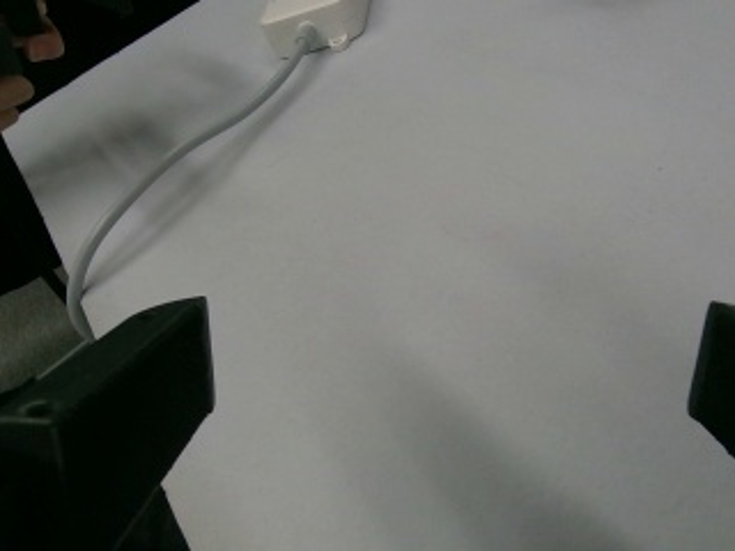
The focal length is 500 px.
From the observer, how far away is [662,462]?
131 mm

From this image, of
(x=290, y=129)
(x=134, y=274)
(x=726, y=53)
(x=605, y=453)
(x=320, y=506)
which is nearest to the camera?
(x=605, y=453)

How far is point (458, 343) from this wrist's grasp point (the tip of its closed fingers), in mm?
70

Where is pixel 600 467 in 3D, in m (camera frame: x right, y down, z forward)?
(0.066, 0.054, 0.136)

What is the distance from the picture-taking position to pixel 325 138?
0.29m

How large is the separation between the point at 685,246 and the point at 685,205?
0.02 m

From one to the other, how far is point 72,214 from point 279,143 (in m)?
0.16

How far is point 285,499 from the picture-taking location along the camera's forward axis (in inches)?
6.60

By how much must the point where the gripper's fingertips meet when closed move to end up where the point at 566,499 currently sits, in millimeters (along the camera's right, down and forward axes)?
(39, 56, 24)

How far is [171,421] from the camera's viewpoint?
8.0 centimetres

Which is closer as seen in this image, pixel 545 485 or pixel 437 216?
pixel 545 485

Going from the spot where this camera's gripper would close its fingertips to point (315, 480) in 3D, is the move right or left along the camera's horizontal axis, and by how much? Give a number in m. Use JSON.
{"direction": "left", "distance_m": 0.033}

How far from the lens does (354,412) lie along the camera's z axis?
0.581 ft

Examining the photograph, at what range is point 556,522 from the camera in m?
0.13

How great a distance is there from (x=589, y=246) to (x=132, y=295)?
0.724 feet

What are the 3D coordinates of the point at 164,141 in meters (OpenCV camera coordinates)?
(-0.142, -0.095, 0.360)

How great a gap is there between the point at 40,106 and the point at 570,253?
1.778 ft

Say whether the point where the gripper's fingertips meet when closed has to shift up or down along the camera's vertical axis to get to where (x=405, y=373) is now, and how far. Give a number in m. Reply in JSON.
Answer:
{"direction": "down", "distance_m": 0.028}

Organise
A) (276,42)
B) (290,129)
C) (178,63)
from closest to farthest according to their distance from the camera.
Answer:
(290,129)
(276,42)
(178,63)

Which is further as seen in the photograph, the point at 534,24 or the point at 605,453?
the point at 534,24

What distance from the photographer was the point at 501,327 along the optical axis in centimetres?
17.4

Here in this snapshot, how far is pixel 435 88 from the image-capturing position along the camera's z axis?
0.905ft

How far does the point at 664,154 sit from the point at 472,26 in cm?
16.1

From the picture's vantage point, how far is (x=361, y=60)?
0.33 metres

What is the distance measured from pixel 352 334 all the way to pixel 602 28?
20.6 cm

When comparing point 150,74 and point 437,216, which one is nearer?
point 437,216

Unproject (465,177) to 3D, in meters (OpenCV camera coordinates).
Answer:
(0.045, -0.044, 0.225)
